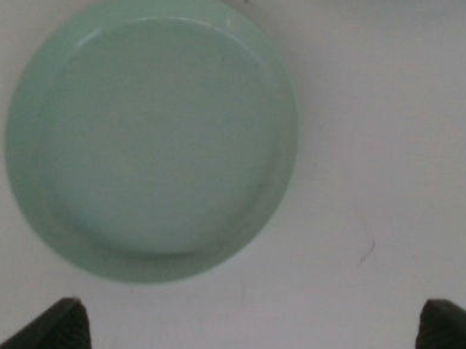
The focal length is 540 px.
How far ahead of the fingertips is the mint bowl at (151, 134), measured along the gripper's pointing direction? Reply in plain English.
The remaining forward travel before the fingers are even with the mint bowl at (151, 134) is 24.3 cm.
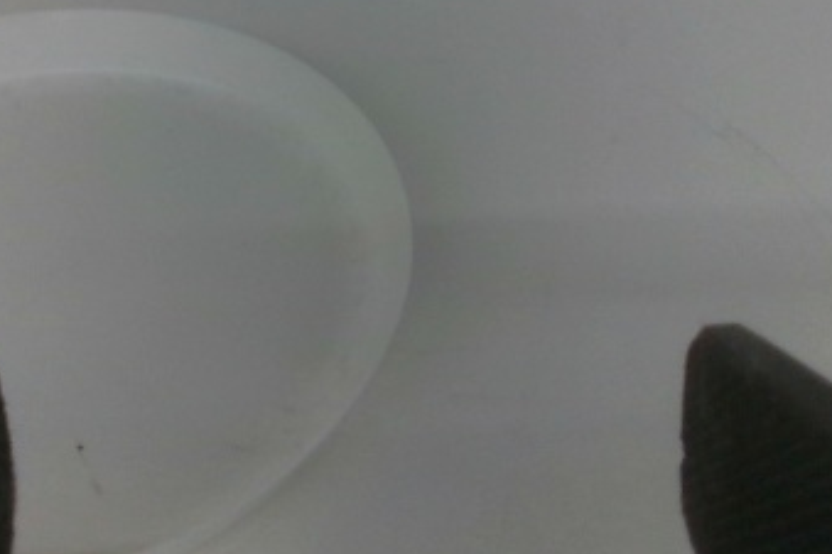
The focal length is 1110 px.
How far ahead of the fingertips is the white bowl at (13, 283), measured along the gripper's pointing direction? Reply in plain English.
The remaining forward travel before the fingers are even with the white bowl at (13, 283) is 15.0 cm.
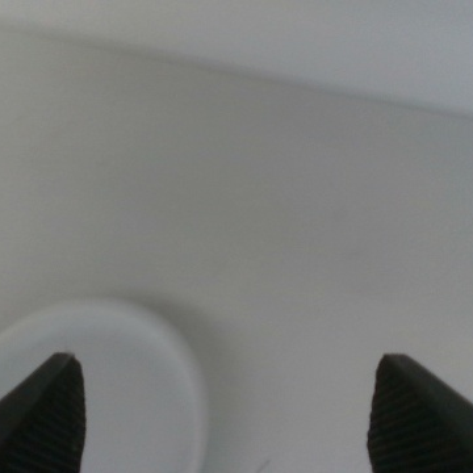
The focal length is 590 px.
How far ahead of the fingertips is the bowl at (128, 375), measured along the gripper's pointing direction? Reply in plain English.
The remaining forward travel before the fingers are even with the bowl at (128, 375) is 26.7 cm.
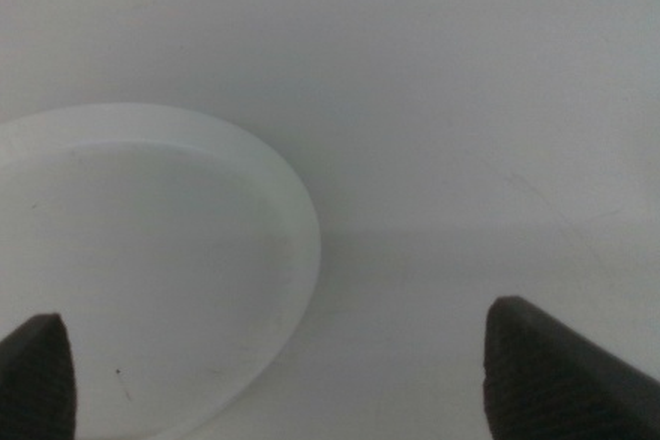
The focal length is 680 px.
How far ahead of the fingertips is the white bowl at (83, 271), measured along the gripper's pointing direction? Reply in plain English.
The remaining forward travel before the fingers are even with the white bowl at (83, 271) is 15.0 cm.
